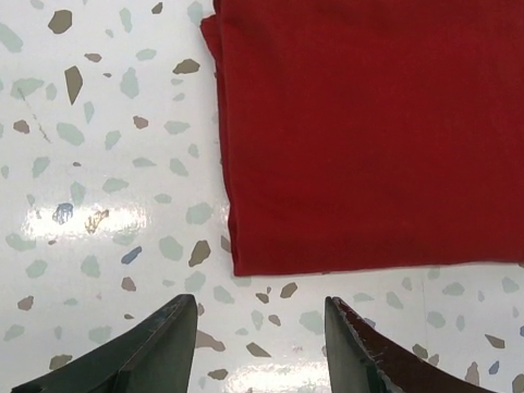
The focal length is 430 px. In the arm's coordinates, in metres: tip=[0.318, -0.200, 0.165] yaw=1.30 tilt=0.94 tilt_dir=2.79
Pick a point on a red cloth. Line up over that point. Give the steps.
Red cloth: at (390, 136)
Where the gripper would land: (243, 290)
Error right in the picture: about 0.097 m
Error up in the picture: about 0.106 m
Picture right, in the arm's axes = (cos(yaw), sin(yaw)) = (cos(1.30), sin(1.30)) = (0.267, 0.964)
Picture up, in the arm's axes = (-sin(yaw), cos(yaw)) = (-0.964, 0.267)
Move = error right * picture right + error up * picture up = 0.097 * (0.267, 0.964) + 0.106 * (-0.964, 0.267) = (-0.076, 0.122) m
Target = tip + move = (0.318, -0.200) + (-0.076, 0.122) = (0.242, -0.078) m
Length of the move = sqrt((-0.076)^2 + 0.122^2) = 0.144 m
Lined up before moving (within 0.02 m)? 0.144 >= 0.02, so no
